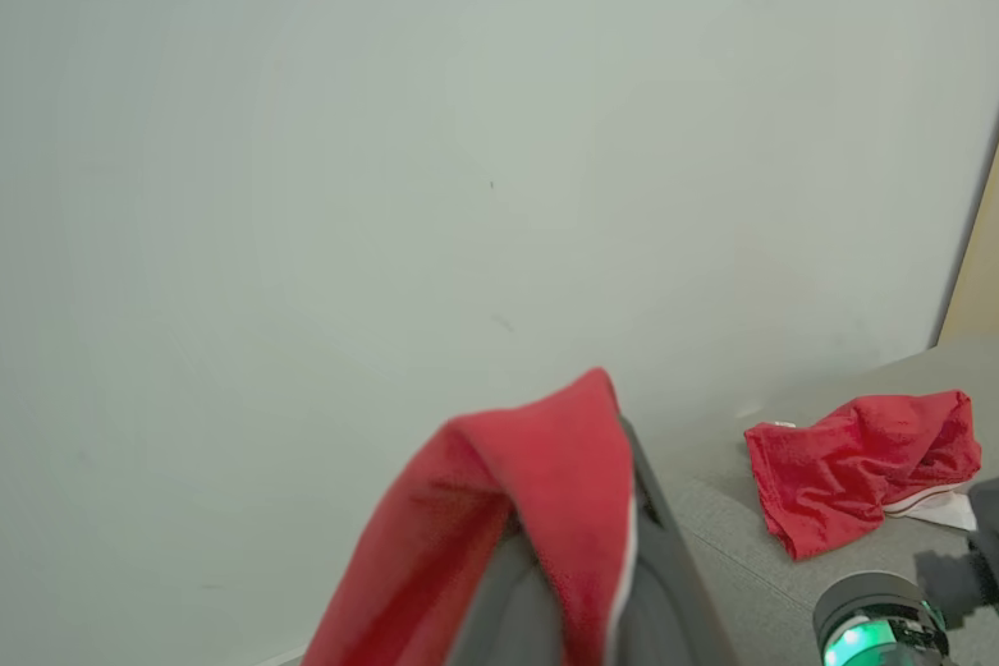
Question: the depth at the garment located at (846,468), in millimetres?
Answer: 550 mm

Question: Any idea how wide the garment located at (846,468) is, in millimetres?
Answer: 116 mm

Question: how long the garment located at (846,468) is, in millimetres?
Answer: 193 mm

